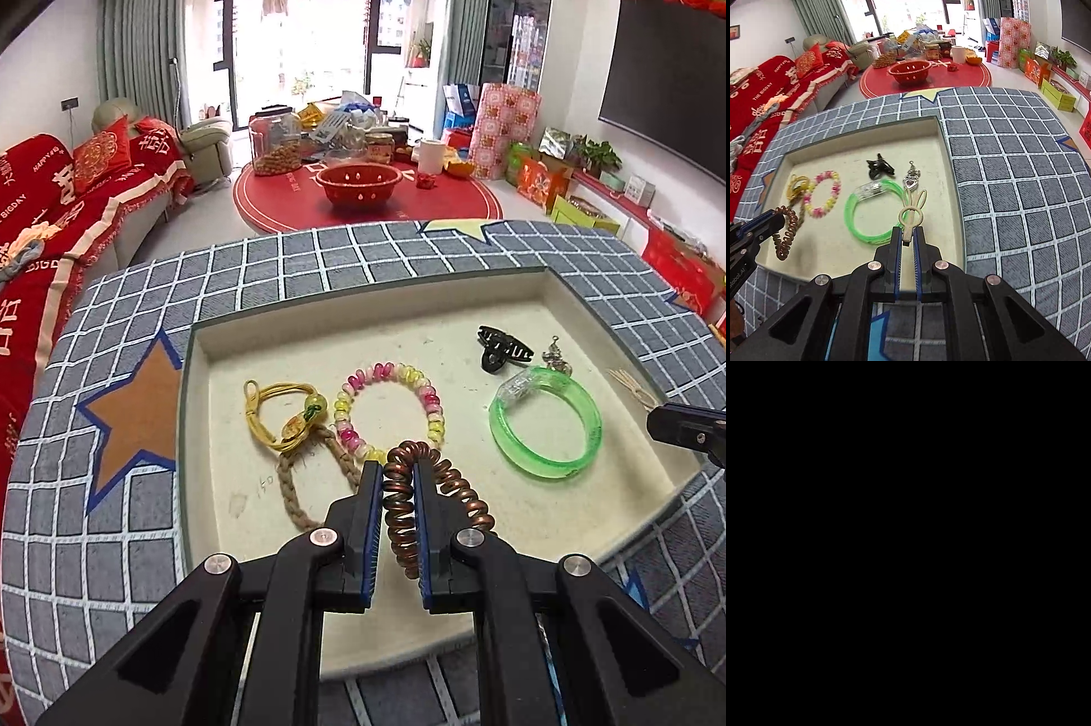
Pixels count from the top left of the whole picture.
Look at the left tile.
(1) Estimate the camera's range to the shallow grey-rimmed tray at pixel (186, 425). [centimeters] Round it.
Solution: About 17cm from the camera.
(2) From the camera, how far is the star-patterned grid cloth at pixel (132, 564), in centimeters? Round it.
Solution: About 14cm.
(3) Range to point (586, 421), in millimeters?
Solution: Somewhere near 186mm.
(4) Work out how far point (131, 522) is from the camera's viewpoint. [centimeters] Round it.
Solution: 16cm, roughly.
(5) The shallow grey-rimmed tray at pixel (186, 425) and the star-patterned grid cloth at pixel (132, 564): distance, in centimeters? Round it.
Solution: My estimate is 9cm.
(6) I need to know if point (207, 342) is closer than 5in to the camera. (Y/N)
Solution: N.
